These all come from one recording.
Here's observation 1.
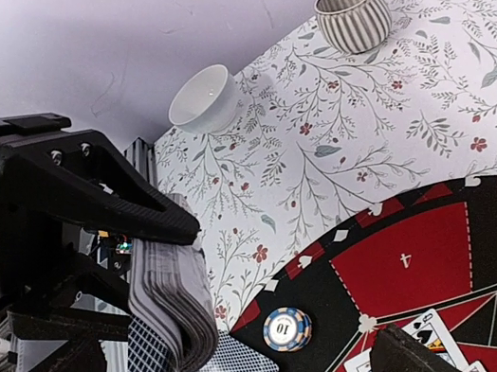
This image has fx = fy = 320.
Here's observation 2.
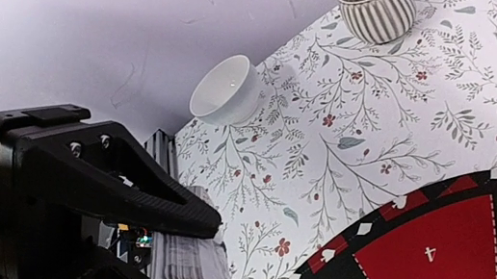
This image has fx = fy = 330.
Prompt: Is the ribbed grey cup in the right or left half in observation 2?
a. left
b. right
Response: b. right

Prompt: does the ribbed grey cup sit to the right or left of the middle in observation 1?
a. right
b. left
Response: a. right

